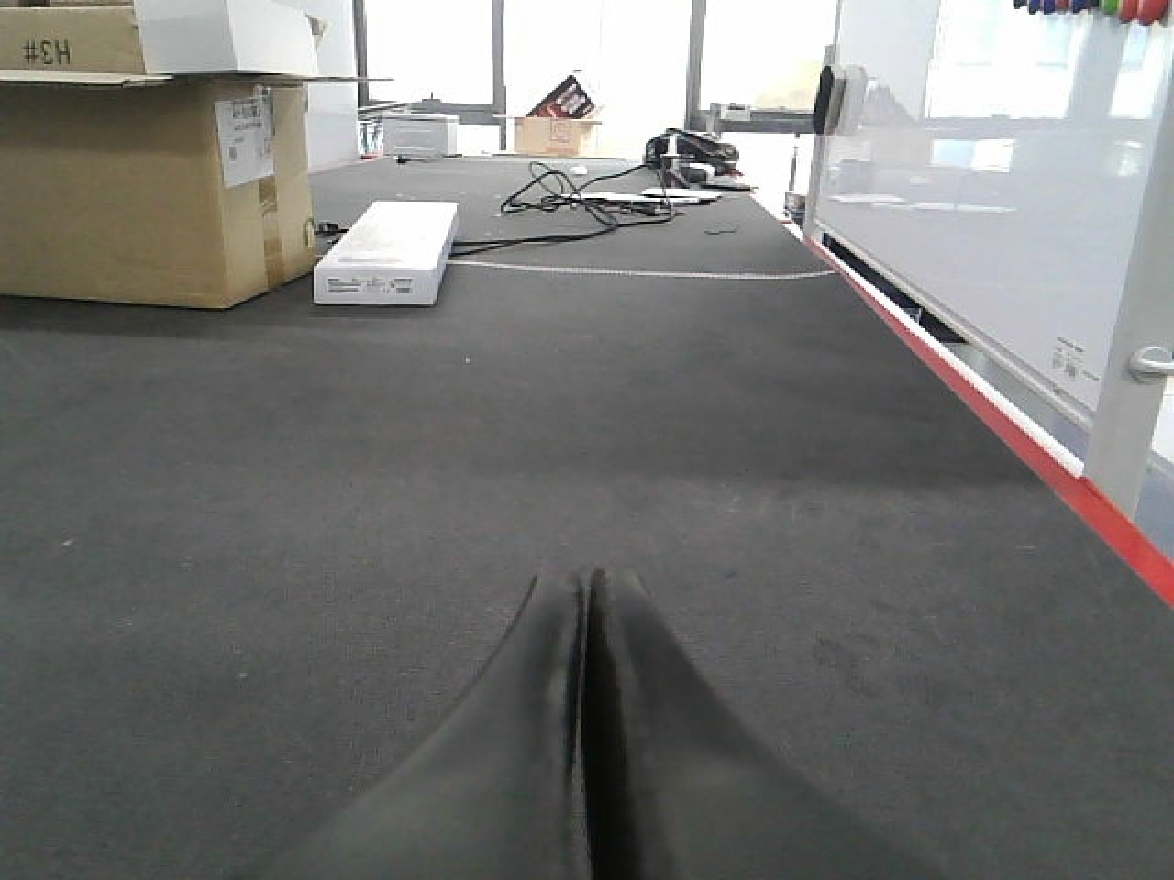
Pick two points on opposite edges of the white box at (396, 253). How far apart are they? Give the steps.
True size ≈ 14.5 cm
Opposite edges: (329, 252), (448, 254)
Apparent size = sqrt((448 - 329)^2 + (254 - 252)^2) = 119 px
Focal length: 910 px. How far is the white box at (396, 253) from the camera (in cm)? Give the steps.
Depth = focal length * true size / apparent size = 910 * 14.5 / 119 = 110.9 cm
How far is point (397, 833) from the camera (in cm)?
6.3
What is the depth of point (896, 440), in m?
0.701
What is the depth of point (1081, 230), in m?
0.697
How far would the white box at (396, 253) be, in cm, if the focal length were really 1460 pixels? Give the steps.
Depth = focal length * true size / apparent size = 1460 * 14.5 / 119 = 177.9 cm
